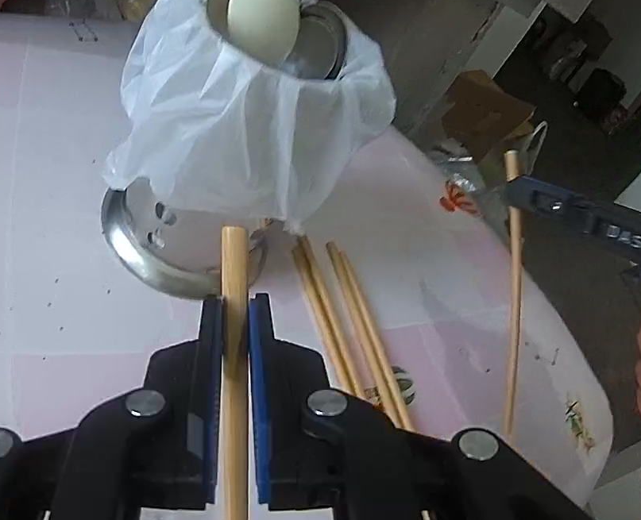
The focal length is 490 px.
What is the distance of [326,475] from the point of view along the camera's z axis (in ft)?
0.238

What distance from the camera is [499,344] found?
0.430 metres

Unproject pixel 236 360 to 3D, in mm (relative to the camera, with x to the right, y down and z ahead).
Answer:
(-21, 26, 123)

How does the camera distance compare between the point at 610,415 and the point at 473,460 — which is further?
the point at 610,415

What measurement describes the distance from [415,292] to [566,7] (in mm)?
464

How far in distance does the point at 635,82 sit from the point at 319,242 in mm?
4835

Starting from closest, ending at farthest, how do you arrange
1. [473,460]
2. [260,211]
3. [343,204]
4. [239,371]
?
[473,460], [239,371], [260,211], [343,204]

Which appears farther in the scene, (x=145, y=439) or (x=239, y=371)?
(x=239, y=371)

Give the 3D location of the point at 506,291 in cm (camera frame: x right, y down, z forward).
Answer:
(19.5, 3.7, 48.7)

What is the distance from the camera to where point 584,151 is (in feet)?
10.192

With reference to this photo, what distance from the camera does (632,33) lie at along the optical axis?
3612 mm

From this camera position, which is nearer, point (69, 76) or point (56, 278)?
point (56, 278)

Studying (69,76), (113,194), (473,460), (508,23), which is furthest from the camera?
(508,23)

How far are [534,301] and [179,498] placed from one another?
514 millimetres

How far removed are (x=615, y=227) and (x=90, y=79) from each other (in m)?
0.398

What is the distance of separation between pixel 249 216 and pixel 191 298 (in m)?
0.083

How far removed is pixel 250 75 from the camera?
188mm

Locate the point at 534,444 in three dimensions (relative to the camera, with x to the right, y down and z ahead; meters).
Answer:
(0.189, 0.162, 0.373)

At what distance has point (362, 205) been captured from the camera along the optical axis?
1.474ft

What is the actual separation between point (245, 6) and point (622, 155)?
15.204ft

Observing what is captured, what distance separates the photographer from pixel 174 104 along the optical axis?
7.61 inches

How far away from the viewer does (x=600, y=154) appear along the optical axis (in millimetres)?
3362

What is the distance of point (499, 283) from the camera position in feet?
1.604
